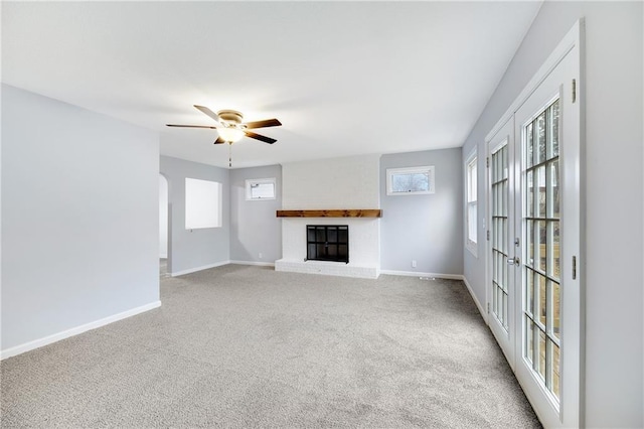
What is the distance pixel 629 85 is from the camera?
2.98 ft

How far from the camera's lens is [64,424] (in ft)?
5.33

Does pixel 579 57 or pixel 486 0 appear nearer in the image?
pixel 579 57

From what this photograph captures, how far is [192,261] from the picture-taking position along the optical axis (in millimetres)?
5895

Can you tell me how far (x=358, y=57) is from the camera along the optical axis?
2.04 metres

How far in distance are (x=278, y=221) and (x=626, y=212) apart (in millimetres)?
5956

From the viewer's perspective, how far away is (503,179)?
236 centimetres

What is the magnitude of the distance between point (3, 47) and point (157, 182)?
190 cm

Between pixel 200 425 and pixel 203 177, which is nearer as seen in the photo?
pixel 200 425

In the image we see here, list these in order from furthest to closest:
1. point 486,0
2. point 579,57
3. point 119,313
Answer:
point 119,313
point 486,0
point 579,57

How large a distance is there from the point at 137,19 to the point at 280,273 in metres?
4.72

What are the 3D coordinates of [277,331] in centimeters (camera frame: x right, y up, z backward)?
(-47, -124, -287)

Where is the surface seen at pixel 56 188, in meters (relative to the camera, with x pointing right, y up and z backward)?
(-2.68, 0.26, -2.74)

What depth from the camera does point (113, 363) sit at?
229 cm

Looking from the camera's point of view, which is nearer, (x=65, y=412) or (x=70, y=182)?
(x=65, y=412)

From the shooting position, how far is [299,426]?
5.21 ft

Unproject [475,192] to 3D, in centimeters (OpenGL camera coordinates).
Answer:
(235, 33, -415)

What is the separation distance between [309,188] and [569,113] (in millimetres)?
5005

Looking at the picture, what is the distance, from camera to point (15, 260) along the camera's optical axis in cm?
246

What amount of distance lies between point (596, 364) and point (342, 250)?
4766mm

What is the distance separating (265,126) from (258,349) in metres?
2.19

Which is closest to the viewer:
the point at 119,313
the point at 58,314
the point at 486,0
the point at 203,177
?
the point at 486,0

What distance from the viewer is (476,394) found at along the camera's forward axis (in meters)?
1.84
